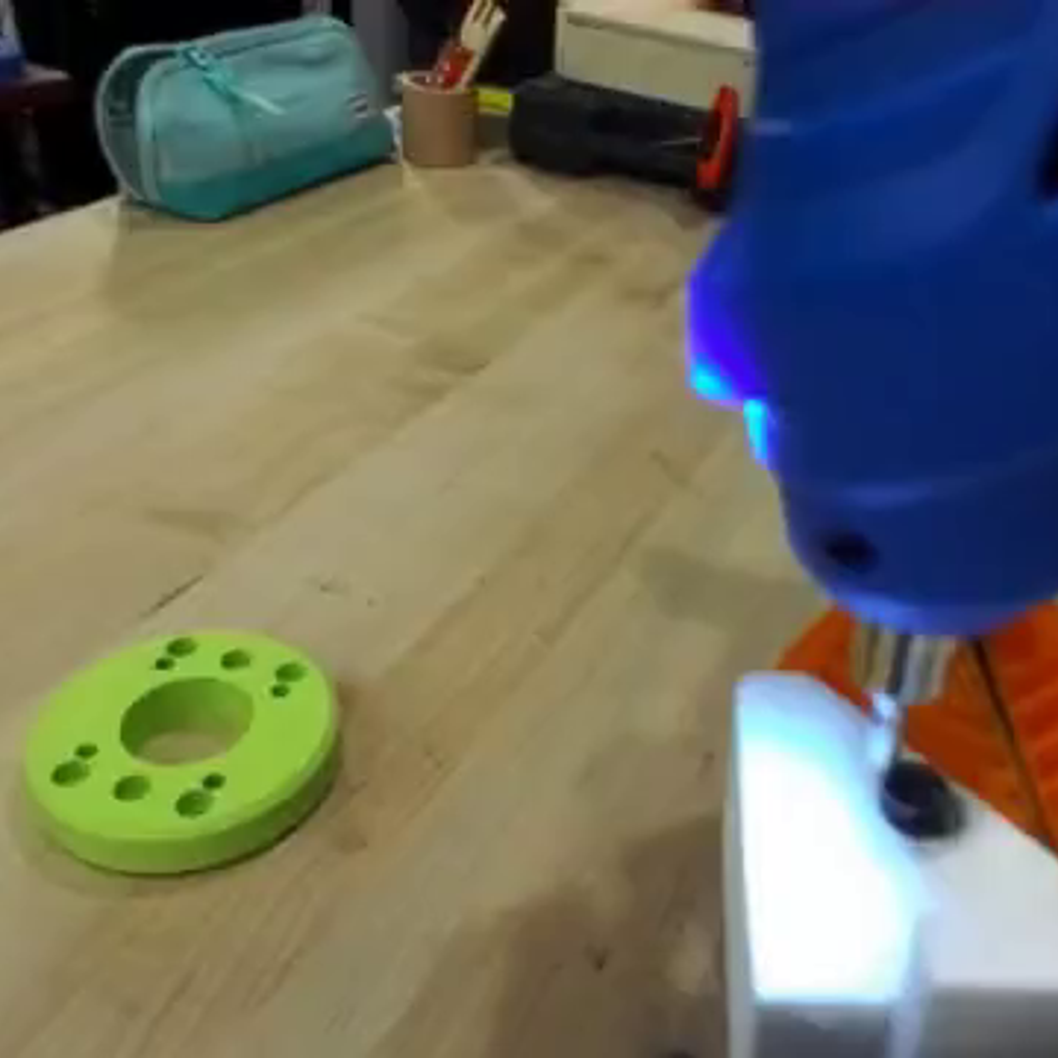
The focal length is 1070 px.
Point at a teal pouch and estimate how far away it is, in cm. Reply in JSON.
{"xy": [236, 113], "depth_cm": 70.1}
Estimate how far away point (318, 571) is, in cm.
42.9
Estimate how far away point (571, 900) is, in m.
0.321
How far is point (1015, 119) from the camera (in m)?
0.079
